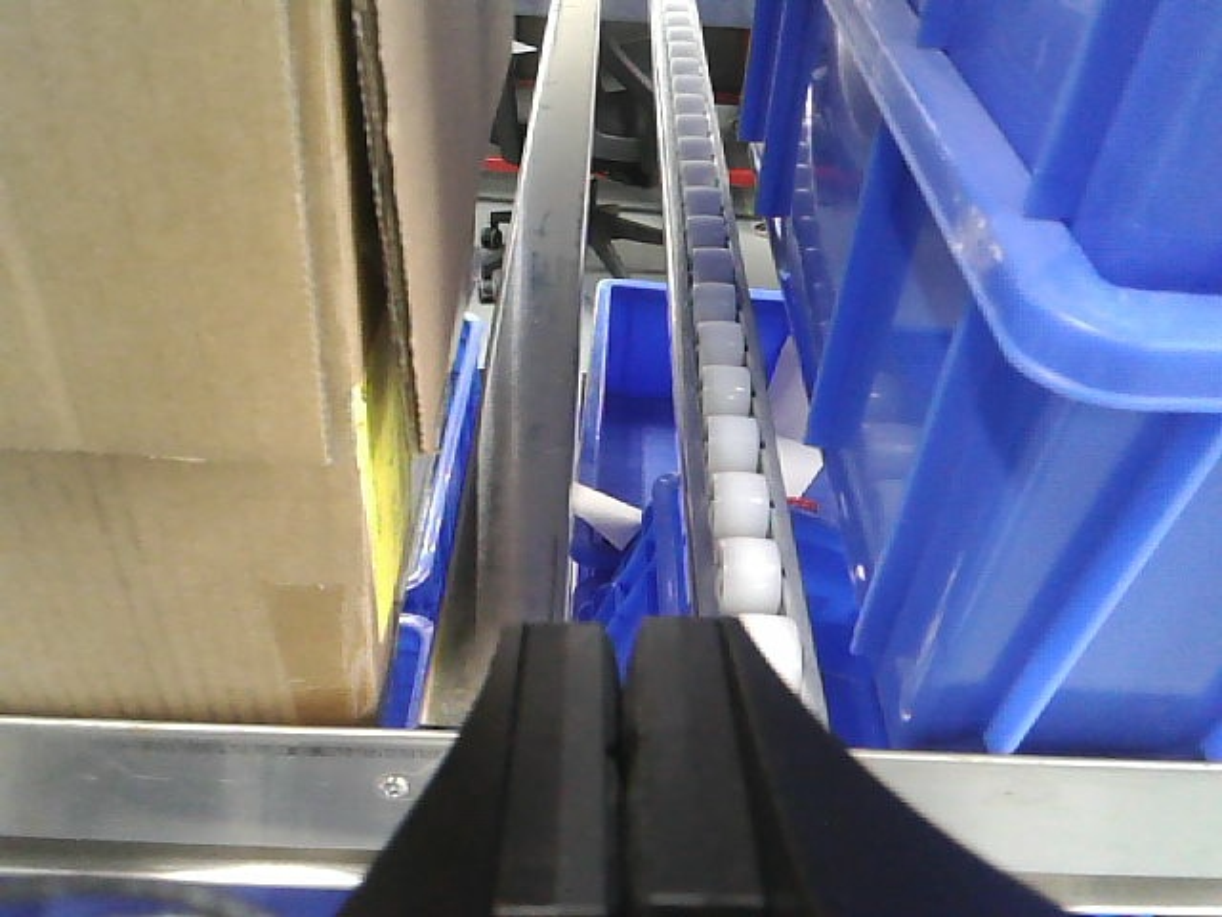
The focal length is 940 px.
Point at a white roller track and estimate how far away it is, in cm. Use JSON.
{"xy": [736, 480], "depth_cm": 38.7}
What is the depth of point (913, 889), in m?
0.066
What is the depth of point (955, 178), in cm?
21.6
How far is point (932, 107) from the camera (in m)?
0.242
